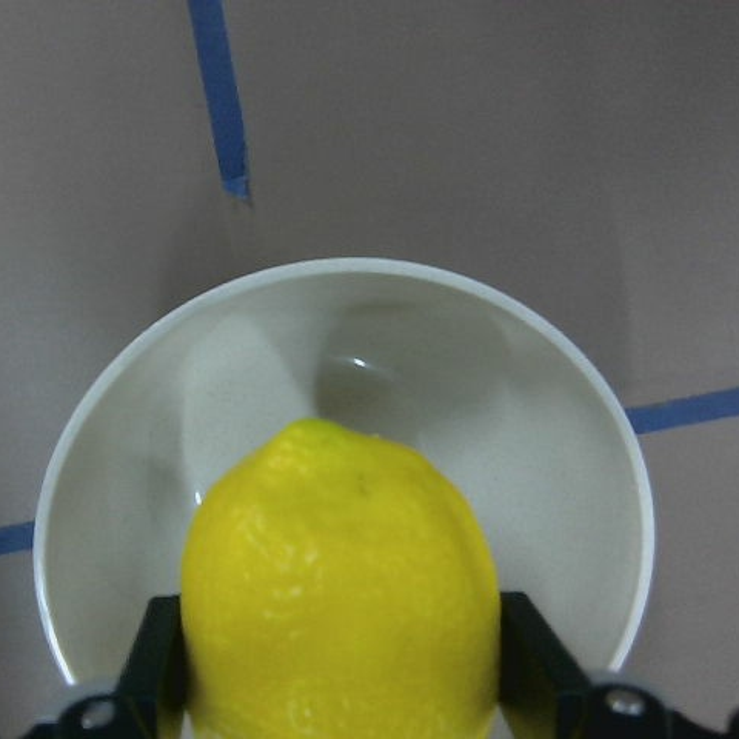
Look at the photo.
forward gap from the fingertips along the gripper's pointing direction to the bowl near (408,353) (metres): 0.081
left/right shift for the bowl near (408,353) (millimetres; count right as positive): 29
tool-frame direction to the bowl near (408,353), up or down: up
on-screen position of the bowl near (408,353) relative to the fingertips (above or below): above
